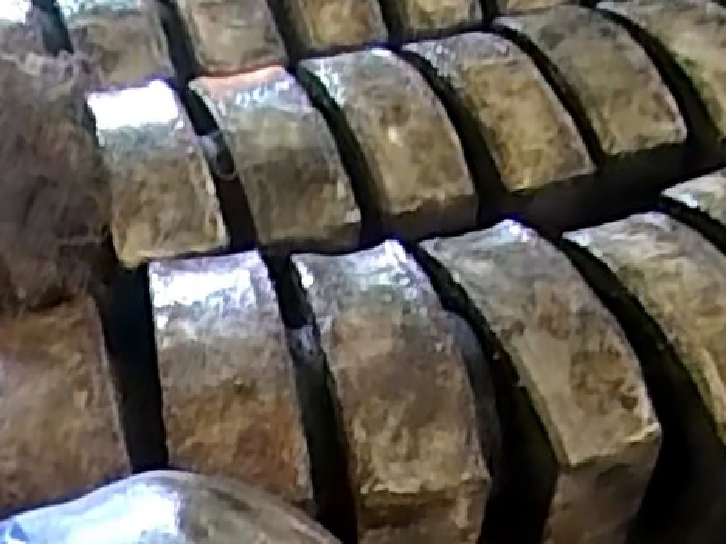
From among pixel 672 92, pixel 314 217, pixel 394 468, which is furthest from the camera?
pixel 672 92

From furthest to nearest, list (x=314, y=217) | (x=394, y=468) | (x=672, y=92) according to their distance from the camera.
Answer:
(x=672, y=92)
(x=314, y=217)
(x=394, y=468)

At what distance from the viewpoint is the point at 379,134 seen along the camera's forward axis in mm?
619

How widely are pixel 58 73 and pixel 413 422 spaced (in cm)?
25.6

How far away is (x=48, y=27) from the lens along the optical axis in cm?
69.2

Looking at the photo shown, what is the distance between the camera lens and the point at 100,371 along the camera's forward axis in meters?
0.503

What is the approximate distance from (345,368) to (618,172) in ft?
0.759

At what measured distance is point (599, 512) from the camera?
0.543 metres

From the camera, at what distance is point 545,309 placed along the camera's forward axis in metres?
0.531

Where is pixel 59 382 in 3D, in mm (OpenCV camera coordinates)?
(-138, 50, 498)

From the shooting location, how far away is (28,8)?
0.671m

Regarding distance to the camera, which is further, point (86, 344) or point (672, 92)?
point (672, 92)

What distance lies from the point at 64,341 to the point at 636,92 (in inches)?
14.16

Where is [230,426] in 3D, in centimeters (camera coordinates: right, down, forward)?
(-5.9, 6.9, 48.8)

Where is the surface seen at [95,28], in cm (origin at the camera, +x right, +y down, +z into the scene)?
(-16.2, -14.7, 66.4)

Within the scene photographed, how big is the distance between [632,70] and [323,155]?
19.7cm

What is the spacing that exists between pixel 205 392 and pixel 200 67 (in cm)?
25.3

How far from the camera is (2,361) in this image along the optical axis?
20.12 inches

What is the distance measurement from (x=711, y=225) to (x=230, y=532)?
336 millimetres

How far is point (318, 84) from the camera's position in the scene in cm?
64.7

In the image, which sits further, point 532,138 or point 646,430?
point 532,138

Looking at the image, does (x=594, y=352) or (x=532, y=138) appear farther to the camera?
(x=532, y=138)

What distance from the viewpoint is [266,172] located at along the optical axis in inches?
23.40
